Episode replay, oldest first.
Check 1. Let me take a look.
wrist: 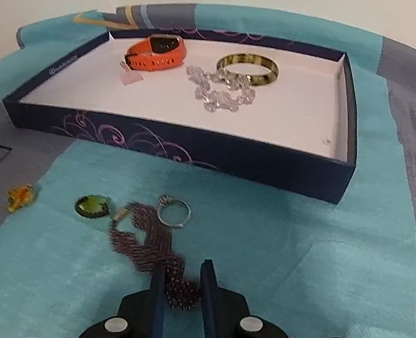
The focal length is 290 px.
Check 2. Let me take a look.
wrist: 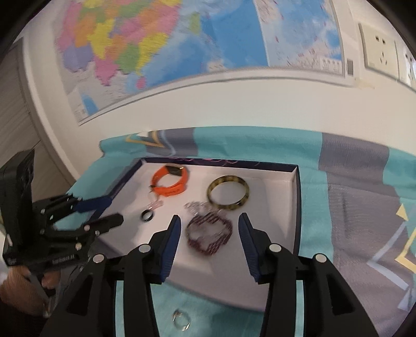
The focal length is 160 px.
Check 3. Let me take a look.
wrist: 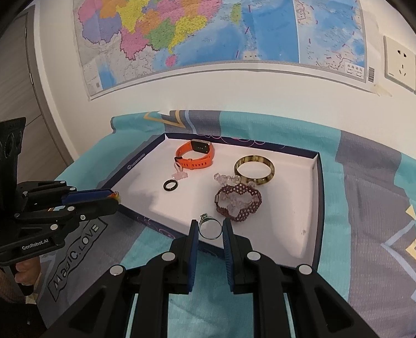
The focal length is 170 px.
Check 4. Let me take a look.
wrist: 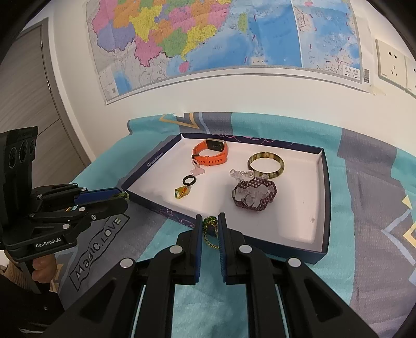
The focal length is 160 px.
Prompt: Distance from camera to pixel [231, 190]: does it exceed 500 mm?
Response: no

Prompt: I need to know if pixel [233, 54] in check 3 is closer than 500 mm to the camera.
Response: yes

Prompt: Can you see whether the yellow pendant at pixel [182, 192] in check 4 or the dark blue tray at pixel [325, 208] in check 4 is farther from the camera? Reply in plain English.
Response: Of the yellow pendant at pixel [182, 192] in check 4 and the dark blue tray at pixel [325, 208] in check 4, the more remote from the camera is the yellow pendant.

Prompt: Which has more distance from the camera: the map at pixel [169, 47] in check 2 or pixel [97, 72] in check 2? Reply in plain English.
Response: Of the pair pixel [97, 72] in check 2 and the map at pixel [169, 47] in check 2, the one farther out is pixel [97, 72] in check 2.

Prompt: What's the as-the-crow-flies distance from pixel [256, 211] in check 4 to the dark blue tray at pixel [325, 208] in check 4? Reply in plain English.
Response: The Euclidean distance from pixel [256, 211] in check 4 to the dark blue tray at pixel [325, 208] in check 4 measures 91 mm.

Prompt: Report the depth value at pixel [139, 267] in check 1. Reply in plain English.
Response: Pixel [139, 267] in check 1 sits 131 mm from the camera.

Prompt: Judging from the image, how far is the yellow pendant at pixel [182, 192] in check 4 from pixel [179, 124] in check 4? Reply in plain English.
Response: Between the yellow pendant at pixel [182, 192] in check 4 and pixel [179, 124] in check 4, the distance is 279 mm.

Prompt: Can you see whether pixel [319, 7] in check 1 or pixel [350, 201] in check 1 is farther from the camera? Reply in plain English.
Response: Looking at pixel [319, 7] in check 1 and pixel [350, 201] in check 1, the one further back is pixel [319, 7] in check 1.

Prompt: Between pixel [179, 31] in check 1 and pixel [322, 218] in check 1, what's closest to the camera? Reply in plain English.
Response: Out of pixel [179, 31] in check 1 and pixel [322, 218] in check 1, closest to the camera is pixel [322, 218] in check 1.

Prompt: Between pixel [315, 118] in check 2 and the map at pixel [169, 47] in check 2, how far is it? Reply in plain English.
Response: As the crow flies, the map at pixel [169, 47] in check 2 to pixel [315, 118] in check 2 is 302 mm.

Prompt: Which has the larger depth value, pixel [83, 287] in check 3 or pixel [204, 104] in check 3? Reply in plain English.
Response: Comparing pixel [83, 287] in check 3 with pixel [204, 104] in check 3, the object at greater depth is pixel [204, 104] in check 3.

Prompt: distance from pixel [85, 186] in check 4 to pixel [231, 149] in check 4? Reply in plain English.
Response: The actual distance between pixel [85, 186] in check 4 and pixel [231, 149] in check 4 is close to 379 mm.

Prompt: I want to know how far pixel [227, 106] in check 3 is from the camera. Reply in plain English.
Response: The camera's distance to pixel [227, 106] in check 3 comes out to 355 mm.

